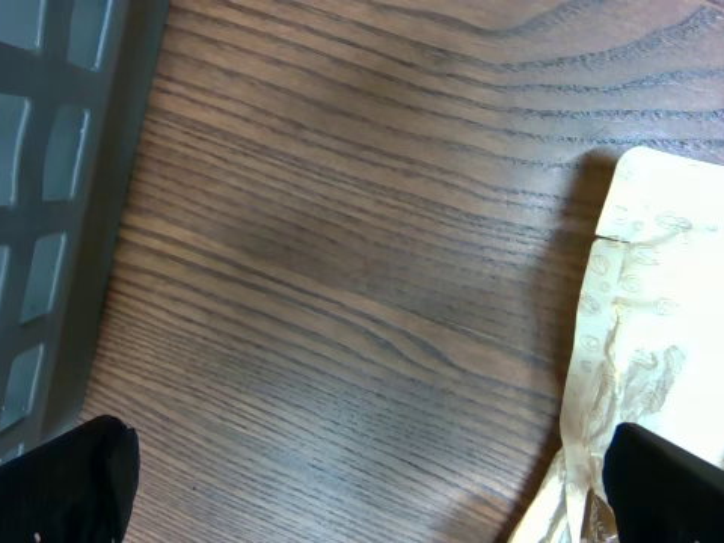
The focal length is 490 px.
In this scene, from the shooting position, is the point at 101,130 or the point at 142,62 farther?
the point at 142,62

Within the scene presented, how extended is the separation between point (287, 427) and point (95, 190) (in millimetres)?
110

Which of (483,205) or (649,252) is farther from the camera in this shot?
(483,205)

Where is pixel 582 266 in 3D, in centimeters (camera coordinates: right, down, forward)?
(7.4, -0.2, 16.4)

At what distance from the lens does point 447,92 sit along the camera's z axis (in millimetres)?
162

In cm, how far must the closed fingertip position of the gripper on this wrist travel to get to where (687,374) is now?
8.8

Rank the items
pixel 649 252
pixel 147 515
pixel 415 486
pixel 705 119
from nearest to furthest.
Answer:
pixel 649 252 → pixel 705 119 → pixel 415 486 → pixel 147 515

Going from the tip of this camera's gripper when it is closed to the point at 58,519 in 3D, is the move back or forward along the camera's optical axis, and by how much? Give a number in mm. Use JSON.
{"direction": "back", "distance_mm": 19}

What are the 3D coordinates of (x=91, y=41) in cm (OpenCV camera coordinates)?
(-7.1, -6.0, 12.8)

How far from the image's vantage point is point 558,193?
16.1 centimetres

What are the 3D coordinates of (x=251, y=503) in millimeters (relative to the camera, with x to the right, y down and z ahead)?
(-46, 96, 202)

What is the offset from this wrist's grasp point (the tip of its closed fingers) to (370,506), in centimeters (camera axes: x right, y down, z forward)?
(0.4, 5.9, 9.7)

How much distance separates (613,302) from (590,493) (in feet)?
0.19

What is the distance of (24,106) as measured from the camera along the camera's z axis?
11.1 cm

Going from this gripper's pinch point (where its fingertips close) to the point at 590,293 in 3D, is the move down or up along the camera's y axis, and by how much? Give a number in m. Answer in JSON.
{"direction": "up", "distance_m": 0.028}

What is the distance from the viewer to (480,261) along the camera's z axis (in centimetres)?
16.9

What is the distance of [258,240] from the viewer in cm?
18.2

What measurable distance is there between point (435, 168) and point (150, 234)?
111 millimetres

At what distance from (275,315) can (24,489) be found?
0.12 metres

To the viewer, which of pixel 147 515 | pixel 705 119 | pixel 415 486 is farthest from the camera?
pixel 147 515

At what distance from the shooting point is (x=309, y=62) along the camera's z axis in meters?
0.17

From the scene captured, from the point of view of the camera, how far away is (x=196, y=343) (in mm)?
194

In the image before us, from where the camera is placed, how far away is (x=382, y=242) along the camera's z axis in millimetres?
174

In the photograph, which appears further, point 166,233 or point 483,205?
point 166,233

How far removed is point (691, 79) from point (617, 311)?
0.261 ft

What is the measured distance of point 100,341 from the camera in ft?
0.66

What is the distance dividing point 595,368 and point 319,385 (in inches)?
3.86
